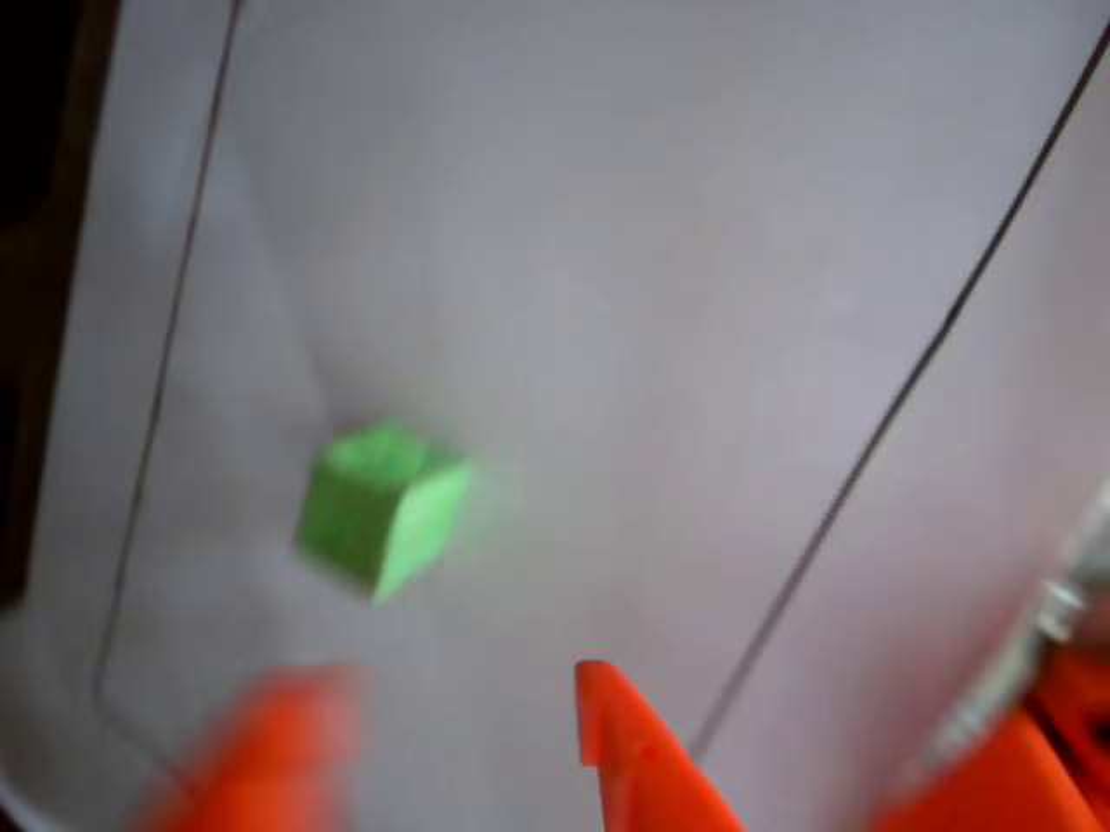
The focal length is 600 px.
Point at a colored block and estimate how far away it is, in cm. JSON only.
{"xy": [384, 507], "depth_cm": 16.8}
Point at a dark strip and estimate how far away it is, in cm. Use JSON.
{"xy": [44, 260], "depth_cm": 20.7}
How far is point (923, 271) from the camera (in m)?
0.158
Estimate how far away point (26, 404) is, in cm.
22.3
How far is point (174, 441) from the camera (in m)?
0.226
